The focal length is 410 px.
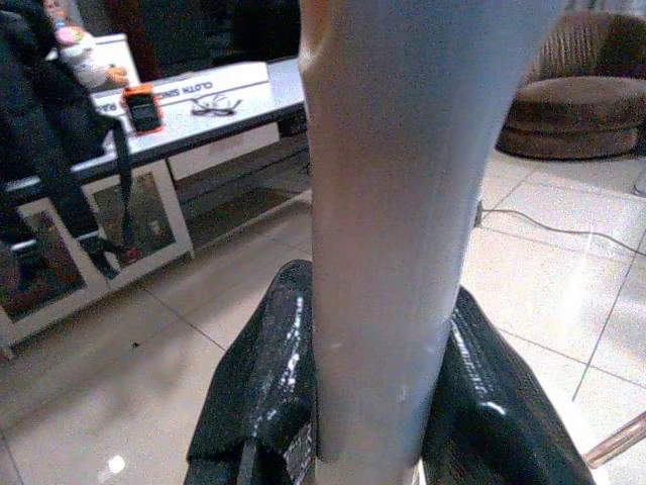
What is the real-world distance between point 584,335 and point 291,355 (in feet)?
3.881

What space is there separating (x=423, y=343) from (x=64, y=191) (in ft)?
2.018

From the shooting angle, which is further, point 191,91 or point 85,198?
point 191,91

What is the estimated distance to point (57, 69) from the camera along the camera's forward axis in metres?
0.617

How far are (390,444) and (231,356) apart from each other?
30 mm

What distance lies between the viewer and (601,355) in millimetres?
969

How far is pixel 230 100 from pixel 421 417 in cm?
98.3

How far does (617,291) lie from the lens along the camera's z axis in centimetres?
112.9

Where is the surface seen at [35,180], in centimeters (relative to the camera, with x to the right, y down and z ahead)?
(-42.1, -9.4, 60.4)

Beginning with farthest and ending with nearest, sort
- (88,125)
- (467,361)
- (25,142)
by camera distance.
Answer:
(88,125) → (25,142) → (467,361)

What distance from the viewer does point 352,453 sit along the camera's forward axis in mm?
71

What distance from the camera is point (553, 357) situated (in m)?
0.983

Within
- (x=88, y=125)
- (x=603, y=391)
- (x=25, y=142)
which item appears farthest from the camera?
(x=603, y=391)

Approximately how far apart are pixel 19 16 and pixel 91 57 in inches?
5.78

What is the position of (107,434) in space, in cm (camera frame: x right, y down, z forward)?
(-49.6, 43.9, 95.0)

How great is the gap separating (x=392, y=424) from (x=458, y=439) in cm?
1.2

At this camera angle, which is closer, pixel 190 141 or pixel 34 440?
pixel 190 141

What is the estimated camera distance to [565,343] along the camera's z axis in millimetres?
1011

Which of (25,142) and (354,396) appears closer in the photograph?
(354,396)

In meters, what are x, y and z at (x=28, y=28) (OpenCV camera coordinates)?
(-0.371, -0.273, 0.522)

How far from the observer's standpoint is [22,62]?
0.522 meters

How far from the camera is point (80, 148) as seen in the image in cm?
64.5

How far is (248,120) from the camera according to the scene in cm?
80.5
